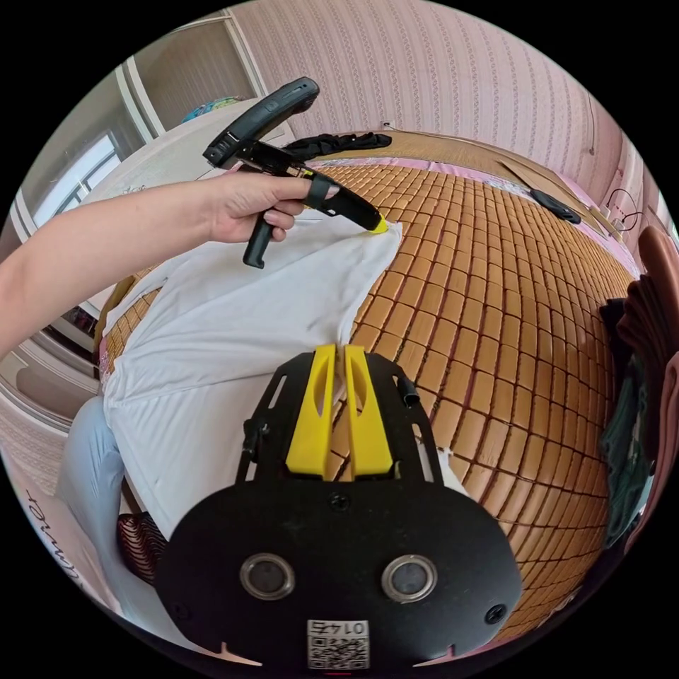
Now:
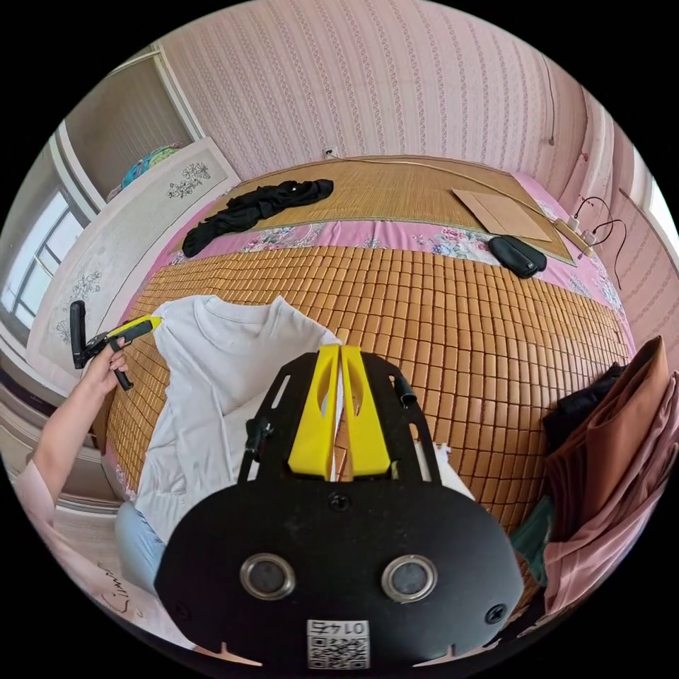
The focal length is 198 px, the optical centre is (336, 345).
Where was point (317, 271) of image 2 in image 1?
[377, 175]
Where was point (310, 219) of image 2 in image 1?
[369, 155]
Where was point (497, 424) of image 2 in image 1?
[562, 297]
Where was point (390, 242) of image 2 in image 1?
[444, 171]
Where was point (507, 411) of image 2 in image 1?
[567, 290]
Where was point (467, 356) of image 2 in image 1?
[521, 239]
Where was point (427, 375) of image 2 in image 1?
[487, 239]
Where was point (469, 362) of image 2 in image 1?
[524, 243]
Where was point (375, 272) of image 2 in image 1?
[432, 181]
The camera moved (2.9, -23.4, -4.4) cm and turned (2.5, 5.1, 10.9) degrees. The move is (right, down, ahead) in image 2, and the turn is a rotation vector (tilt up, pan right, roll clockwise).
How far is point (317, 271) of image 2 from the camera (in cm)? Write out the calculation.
Match in image 1: (377, 175)
Lens distortion: too large to triangulate
Depth by eye ≈ 43.9 cm
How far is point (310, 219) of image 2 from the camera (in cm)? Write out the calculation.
Match in image 1: (369, 155)
Lens distortion: too large to triangulate
Depth by eye ≈ 57.3 cm
